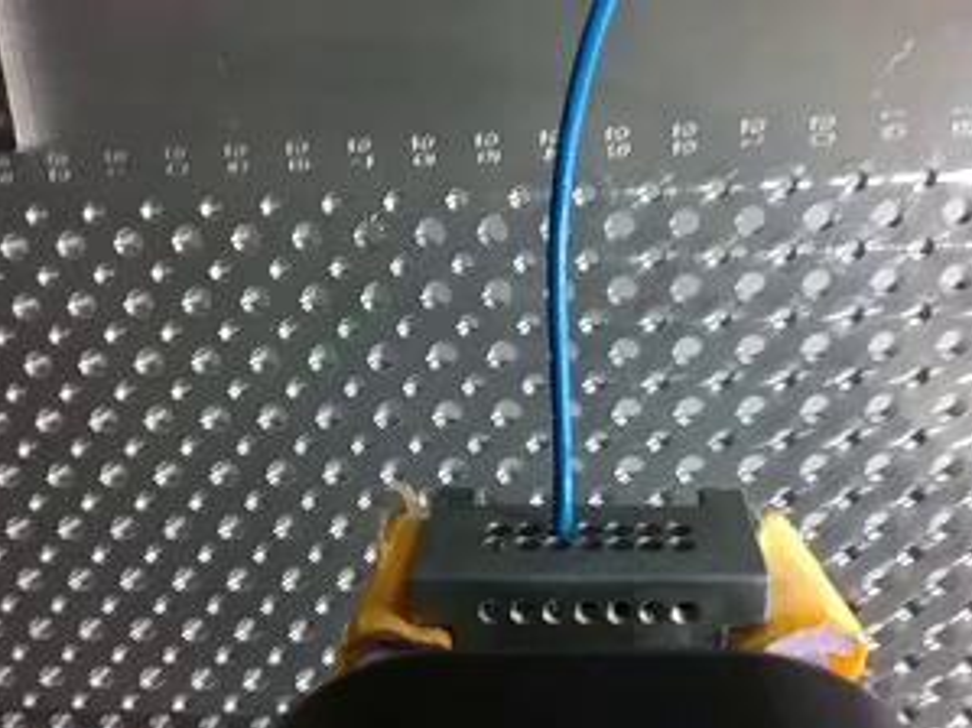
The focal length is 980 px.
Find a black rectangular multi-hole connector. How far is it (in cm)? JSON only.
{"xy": [651, 580], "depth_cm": 10.9}
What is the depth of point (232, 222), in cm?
31.3
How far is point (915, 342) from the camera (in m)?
0.30
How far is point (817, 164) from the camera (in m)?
0.29
